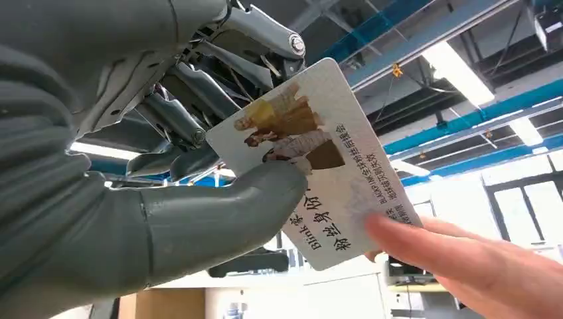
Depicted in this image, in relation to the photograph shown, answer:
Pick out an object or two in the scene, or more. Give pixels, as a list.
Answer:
- white card (332, 159)

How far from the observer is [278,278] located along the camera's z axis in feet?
1.432
